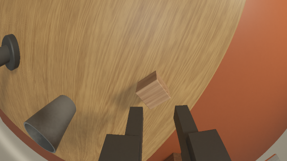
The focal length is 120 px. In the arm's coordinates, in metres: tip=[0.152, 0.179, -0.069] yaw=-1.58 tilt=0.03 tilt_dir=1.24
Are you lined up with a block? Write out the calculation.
Block: pixel (153, 90)
Spot straight below the gripper: (157, 95)
Error right in the image ≈ -0.005 m
Error up in the image ≈ 0.007 m
Image right, in the arm's axes = (cos(yaw), sin(yaw)) = (cos(-1.58), sin(-1.58)) = (-0.009, -1.000)
Image up, in the arm's axes = (-sin(yaw), cos(yaw)) = (1.000, -0.009)
Move = error right × image right + error up × image up = -0.005 × (-0.009, -1.000) + 0.007 × (1.000, -0.009) = (0.007, 0.005) m
Target = tip + move = (0.152, 0.179) + (0.007, 0.005) = (0.159, 0.184) m
Distance to move = √(0.007² + 0.005²) = 0.009 m
Lined up (within 0.02 m)? 0.009 < 0.02, so yes
